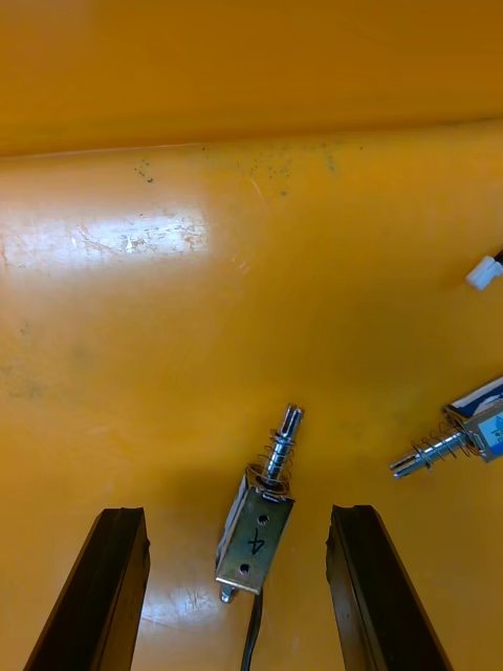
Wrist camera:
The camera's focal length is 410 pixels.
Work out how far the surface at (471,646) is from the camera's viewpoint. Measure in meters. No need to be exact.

0.13

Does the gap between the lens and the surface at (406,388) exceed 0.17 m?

Nope

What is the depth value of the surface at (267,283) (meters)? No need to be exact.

0.12

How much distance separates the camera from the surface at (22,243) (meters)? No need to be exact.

0.12

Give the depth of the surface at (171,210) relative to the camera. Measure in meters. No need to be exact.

0.12

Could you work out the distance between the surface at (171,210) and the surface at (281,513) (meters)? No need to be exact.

0.09

